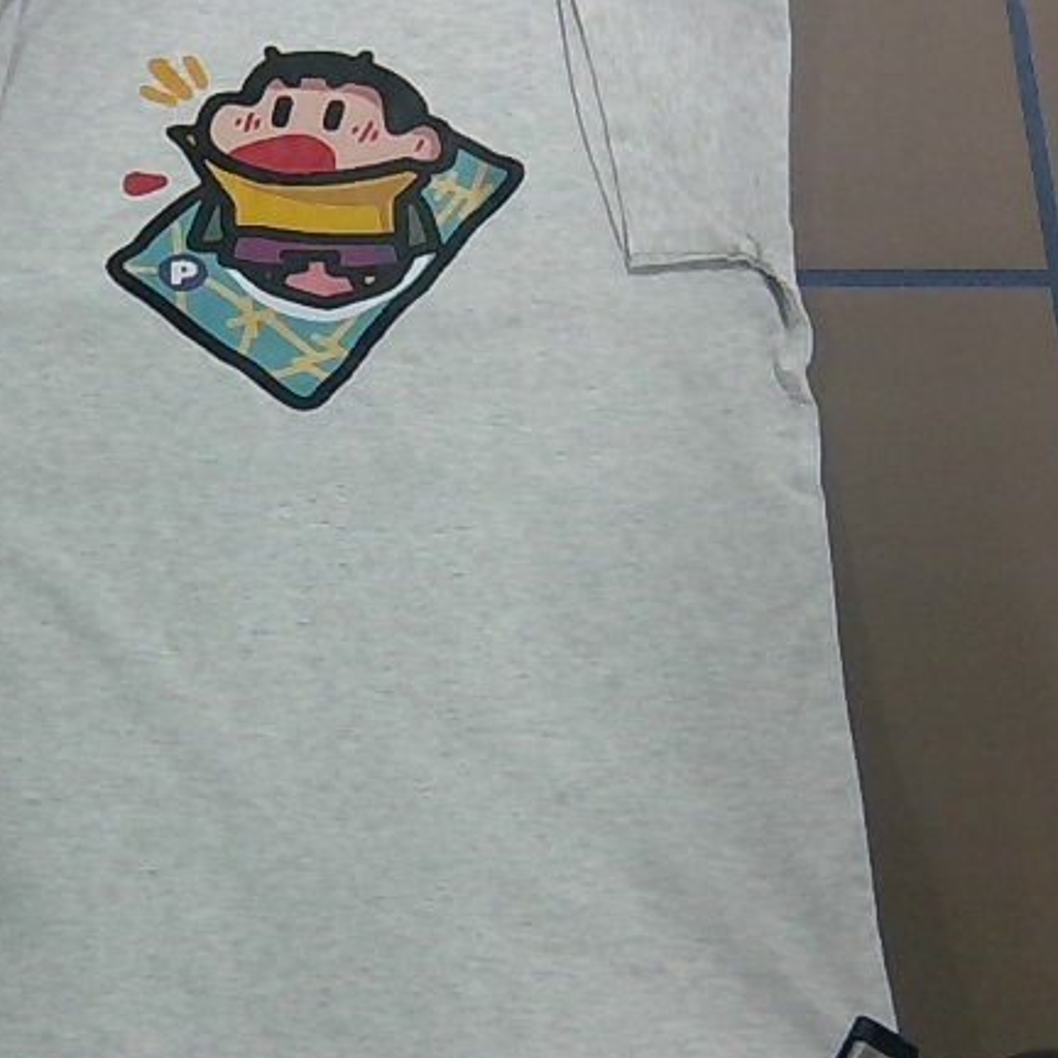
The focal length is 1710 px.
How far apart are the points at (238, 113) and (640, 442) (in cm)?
28.3
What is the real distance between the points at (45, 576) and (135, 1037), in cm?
22.1
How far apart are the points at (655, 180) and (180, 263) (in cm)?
25.9
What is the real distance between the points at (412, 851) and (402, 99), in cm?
40.5
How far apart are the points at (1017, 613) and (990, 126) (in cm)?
27.8
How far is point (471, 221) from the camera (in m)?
0.908
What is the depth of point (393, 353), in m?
0.878
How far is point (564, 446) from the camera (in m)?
0.857
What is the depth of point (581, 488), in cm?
85.2
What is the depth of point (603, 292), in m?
0.890
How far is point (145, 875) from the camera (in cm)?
78.5
